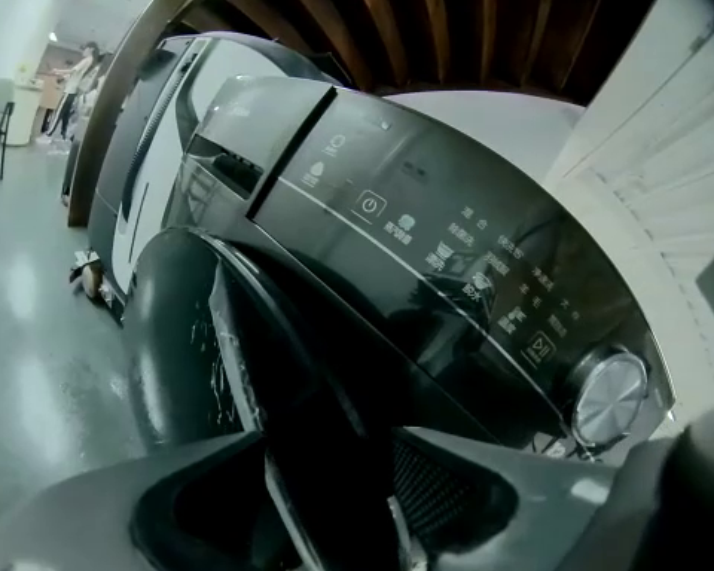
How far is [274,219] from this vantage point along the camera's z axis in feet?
0.55

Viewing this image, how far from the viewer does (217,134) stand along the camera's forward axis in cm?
19.9

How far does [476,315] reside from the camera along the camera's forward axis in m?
0.12

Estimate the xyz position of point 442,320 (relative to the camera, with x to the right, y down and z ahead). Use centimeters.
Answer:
(5.0, 2.0, 12.9)

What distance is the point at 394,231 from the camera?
0.14 m

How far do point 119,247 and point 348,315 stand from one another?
749 millimetres

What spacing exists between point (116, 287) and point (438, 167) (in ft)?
3.21

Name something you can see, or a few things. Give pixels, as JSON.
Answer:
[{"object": "silver knob", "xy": [609, 399]}]

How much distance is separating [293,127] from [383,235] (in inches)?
4.61

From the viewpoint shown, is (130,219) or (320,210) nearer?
(320,210)

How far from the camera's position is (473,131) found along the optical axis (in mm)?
125

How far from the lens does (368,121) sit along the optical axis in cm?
14.4

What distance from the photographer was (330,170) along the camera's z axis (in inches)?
5.95

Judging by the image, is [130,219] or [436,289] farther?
[130,219]

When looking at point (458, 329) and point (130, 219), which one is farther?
point (130, 219)

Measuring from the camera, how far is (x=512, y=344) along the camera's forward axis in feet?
0.38

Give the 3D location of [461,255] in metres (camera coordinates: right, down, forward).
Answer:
(0.060, -0.018, 0.126)

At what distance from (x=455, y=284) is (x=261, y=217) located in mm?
150
